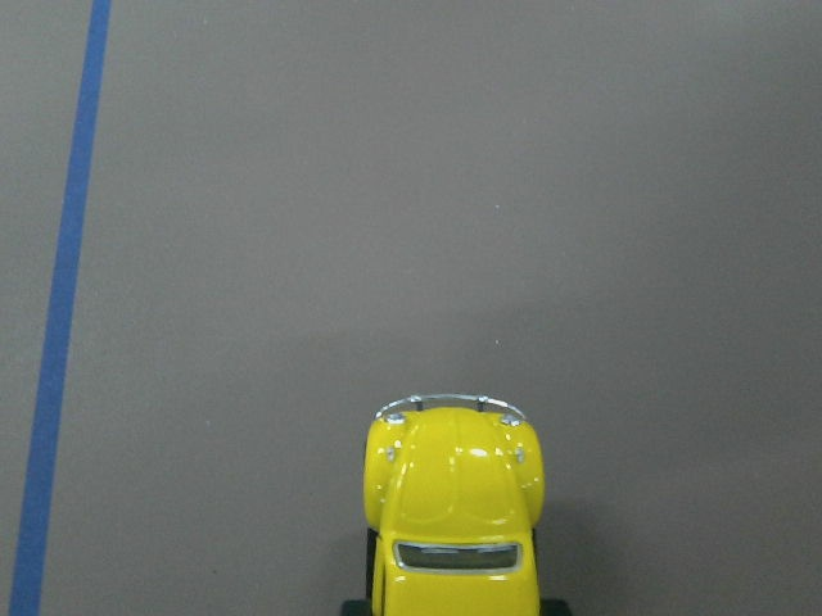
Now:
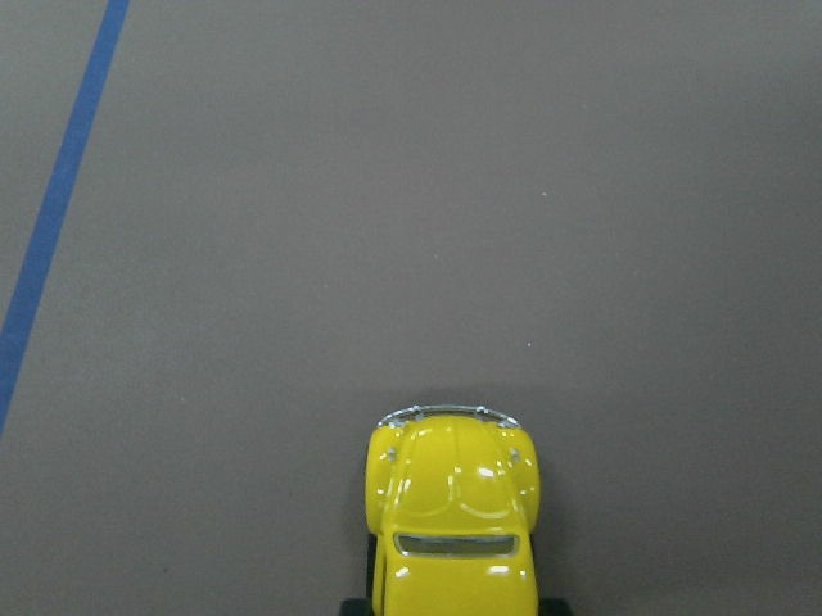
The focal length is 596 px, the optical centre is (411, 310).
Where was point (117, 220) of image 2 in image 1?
[118, 352]
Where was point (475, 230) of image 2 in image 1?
[447, 326]
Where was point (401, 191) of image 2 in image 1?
[376, 296]
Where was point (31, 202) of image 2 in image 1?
[35, 343]
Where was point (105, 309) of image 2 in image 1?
[119, 442]
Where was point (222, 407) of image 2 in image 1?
[239, 523]
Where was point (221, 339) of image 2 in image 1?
[229, 458]
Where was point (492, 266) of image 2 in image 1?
[465, 359]
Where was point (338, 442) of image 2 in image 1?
[347, 543]
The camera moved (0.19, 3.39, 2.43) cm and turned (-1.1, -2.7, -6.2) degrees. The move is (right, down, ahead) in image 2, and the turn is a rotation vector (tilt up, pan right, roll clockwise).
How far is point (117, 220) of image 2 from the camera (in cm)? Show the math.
In image 1: (118, 352)
Lens distortion: small
Without the rotation = (118, 352) rotated by (1.1, 2.7, 6.2) degrees = (150, 310)
Disparity in y = 310 - 220 = 90 px
Pixels from centre = 310 - 310 = 0 px
Depth = (focal length * move down - pixels from centre * move ahead) / disparity = (596 * 3.39 - 0 * 2.43) / 90 = (2020.44 - 0) / 90 = 2020.44 / 90 = 22.4 cm
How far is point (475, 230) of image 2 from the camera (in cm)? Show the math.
In image 1: (447, 326)
Lens distortion: small
Without the rotation = (447, 326) rotated by (1.1, 2.7, 6.2) degrees = (474, 320)
Disparity in y = 320 - 230 = 90 px
Pixels from centre = 320 - 310 = 10 px
Depth = (focal length * move down - pixels from centre * move ahead) / disparity = (596 * 3.39 - 10 * 2.43) / 90 = (2020.44 - 24.3) / 90 = 1996.14 / 90 = 22.2 cm
